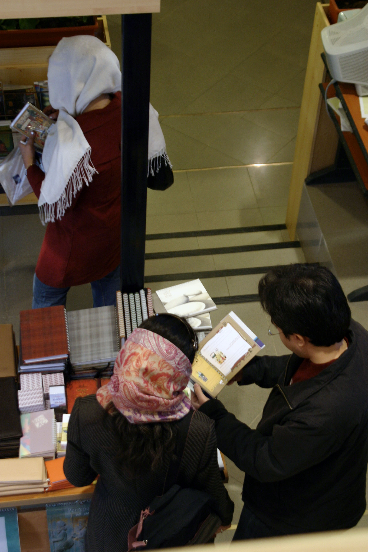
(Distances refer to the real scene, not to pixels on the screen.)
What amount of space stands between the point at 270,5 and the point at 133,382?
277 inches

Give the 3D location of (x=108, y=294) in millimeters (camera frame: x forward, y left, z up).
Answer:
(3123, 467, -113)

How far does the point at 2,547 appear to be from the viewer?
80.4 inches

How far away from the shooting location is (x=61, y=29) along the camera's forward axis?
4.24 meters

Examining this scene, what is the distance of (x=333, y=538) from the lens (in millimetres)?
305

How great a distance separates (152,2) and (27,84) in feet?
10.8

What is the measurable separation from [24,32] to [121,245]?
2.64 meters

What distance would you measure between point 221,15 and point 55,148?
5.49m

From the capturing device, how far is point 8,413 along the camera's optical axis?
2.21 m

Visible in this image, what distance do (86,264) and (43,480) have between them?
1.16 m

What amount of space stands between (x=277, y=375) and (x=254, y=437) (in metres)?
0.48

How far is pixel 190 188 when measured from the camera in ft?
16.1

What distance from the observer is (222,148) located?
5250 millimetres

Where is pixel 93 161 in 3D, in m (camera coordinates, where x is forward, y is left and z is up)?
(2.38, 0.43, 0.54)

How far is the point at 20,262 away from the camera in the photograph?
13.6ft

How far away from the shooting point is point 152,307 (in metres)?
2.60

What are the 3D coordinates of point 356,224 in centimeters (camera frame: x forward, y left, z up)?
(393, -134, 40)

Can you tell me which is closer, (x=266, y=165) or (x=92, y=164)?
(x=92, y=164)

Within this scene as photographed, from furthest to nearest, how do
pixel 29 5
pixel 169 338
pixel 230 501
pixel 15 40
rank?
pixel 15 40, pixel 230 501, pixel 169 338, pixel 29 5

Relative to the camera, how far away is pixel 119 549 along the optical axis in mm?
1771

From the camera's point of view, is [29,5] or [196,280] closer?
[29,5]

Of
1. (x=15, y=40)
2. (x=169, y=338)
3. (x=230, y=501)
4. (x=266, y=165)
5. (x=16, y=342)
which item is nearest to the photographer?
(x=169, y=338)
